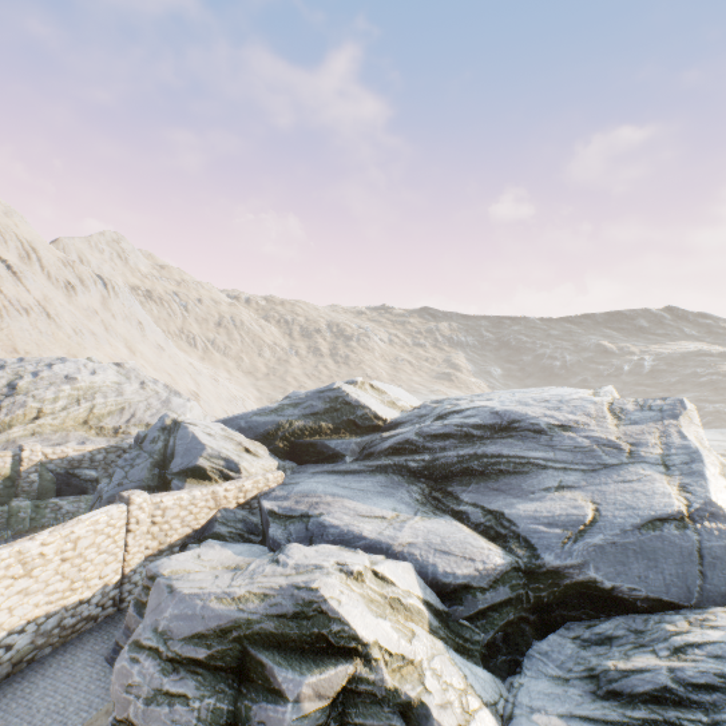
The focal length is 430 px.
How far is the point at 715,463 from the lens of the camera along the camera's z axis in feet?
41.3

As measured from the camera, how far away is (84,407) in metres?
24.7

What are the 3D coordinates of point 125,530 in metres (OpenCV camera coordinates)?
(-6.97, 4.88, 12.50)

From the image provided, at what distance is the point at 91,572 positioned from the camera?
1154 centimetres

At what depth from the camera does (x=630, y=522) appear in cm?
1060

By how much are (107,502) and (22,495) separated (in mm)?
5234

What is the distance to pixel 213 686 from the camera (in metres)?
7.42

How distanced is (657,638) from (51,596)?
44.6 ft

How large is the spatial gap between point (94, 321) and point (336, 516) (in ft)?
241

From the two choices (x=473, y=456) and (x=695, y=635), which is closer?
(x=695, y=635)

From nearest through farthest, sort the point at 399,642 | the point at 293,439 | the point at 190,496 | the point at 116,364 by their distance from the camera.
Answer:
the point at 399,642 → the point at 190,496 → the point at 293,439 → the point at 116,364

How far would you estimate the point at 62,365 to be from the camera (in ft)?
90.9

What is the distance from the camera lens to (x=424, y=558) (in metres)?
10.5

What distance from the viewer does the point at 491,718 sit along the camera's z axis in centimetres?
799

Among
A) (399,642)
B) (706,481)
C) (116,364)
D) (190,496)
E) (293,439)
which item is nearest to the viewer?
(399,642)

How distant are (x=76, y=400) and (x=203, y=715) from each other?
23258mm

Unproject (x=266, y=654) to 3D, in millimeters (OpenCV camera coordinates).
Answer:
(-1651, 4956, 7434)

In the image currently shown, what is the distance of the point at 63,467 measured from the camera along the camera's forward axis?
18.9 meters

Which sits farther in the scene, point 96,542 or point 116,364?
point 116,364

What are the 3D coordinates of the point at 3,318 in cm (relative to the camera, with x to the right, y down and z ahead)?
(-4247, -518, 4901)

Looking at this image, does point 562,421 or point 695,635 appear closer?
point 695,635

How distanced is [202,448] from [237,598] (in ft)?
32.5

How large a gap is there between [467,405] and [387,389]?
27.9ft
